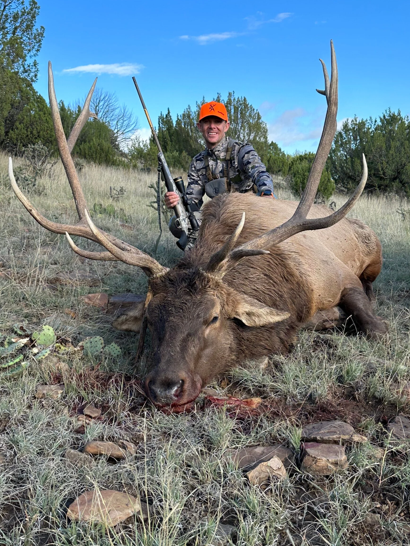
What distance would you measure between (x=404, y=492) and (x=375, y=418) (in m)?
0.61

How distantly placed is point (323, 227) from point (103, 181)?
8.73 meters

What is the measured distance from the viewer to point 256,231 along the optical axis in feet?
12.0

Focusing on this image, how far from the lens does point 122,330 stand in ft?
11.4

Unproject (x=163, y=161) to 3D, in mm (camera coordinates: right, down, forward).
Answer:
(-522, -1417, 5711)

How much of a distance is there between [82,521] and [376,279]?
431 centimetres

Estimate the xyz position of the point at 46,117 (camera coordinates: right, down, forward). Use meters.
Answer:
(-5.33, -5.22, 15.18)

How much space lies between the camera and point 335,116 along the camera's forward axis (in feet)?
9.62

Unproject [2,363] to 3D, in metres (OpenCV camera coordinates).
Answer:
(-1.27, 0.57, 2.89)

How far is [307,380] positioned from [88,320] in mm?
1959

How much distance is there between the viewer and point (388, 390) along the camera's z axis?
2613 millimetres

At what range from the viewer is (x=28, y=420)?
2428 millimetres

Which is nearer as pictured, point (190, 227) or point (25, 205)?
point (25, 205)

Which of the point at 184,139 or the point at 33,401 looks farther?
the point at 184,139

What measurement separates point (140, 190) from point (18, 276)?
22.8 ft

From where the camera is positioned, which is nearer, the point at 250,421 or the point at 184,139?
the point at 250,421

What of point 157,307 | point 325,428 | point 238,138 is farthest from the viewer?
point 238,138

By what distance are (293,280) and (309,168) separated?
10011mm

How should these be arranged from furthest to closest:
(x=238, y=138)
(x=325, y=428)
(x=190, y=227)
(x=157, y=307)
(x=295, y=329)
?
(x=238, y=138) → (x=190, y=227) → (x=295, y=329) → (x=157, y=307) → (x=325, y=428)

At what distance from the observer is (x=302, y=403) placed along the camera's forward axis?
2577 mm

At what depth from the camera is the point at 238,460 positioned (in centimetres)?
211

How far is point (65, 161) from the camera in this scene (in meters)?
3.40

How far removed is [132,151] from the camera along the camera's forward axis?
72.1 ft
